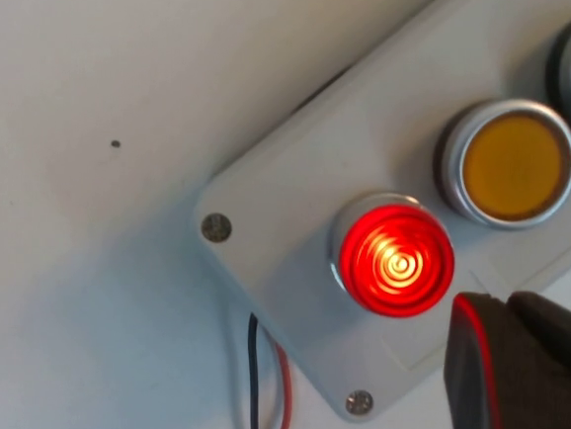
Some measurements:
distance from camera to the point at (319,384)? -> 0.149 meters
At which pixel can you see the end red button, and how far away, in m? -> (395,256), 0.130 meters
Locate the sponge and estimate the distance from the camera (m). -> not visible
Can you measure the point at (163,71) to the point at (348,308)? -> 0.105 meters
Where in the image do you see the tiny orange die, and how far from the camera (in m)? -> can't see any tiny orange die
